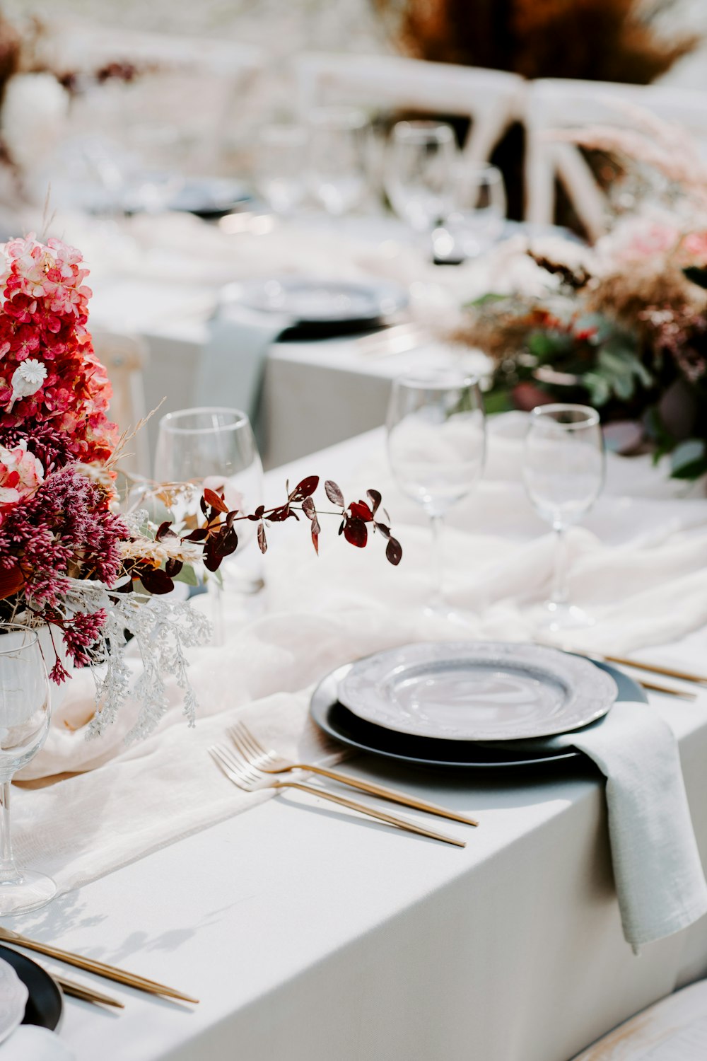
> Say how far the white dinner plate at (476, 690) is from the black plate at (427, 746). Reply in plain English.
About 0.11 metres apart.
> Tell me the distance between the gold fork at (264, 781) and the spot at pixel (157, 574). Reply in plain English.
Around 0.25 metres, point to point.
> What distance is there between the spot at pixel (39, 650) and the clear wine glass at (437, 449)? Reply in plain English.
Close to 0.56 metres.
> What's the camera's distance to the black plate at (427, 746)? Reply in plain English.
It's about 1.54 metres away.
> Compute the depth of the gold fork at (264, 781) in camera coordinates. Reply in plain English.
The gold fork at (264, 781) sits about 1.55 metres away.
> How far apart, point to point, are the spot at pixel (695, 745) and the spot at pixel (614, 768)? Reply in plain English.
I get 0.14 metres.
